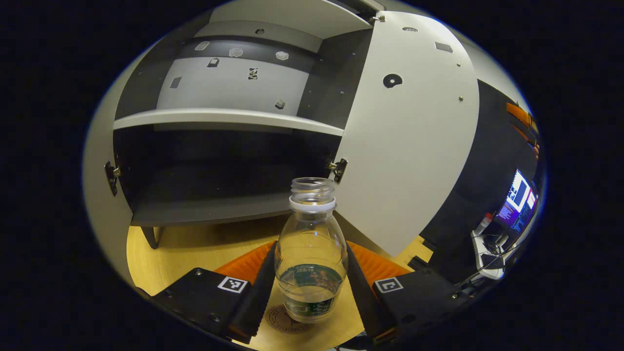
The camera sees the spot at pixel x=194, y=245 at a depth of 247 millimeters.
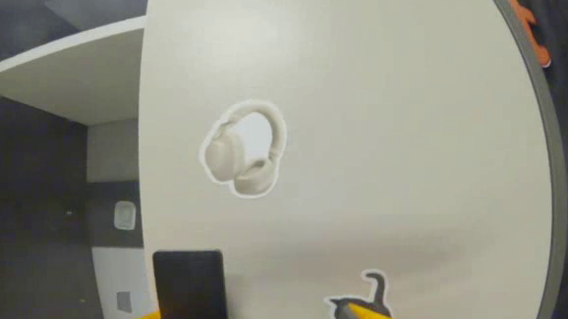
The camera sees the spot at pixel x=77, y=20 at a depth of 313 millimeters.
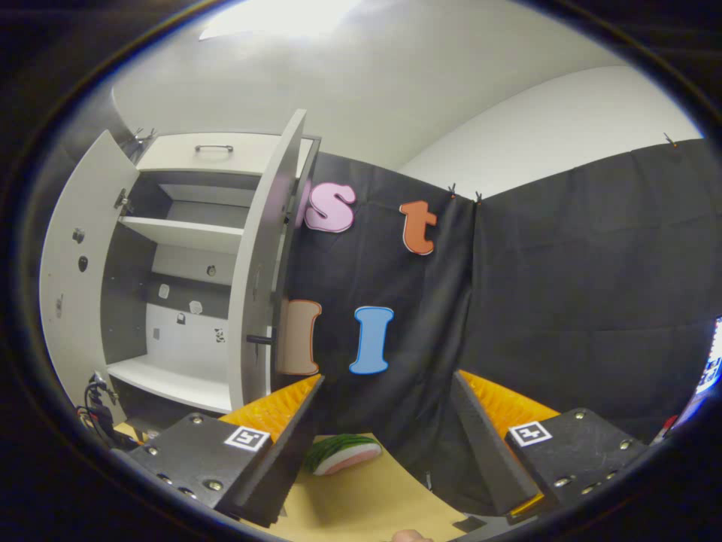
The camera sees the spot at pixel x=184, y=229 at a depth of 390 millimeters.
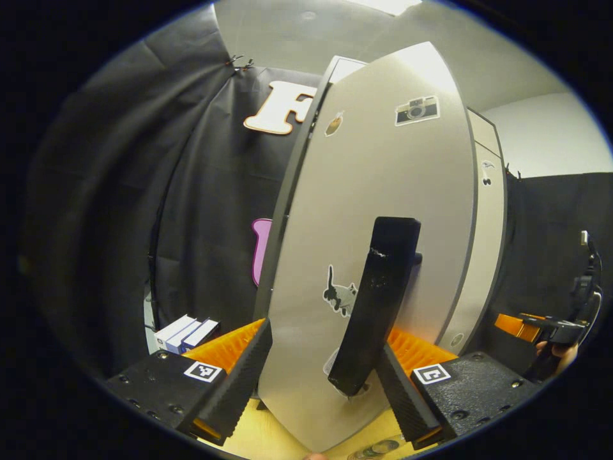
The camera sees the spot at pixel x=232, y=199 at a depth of 588 millimeters.
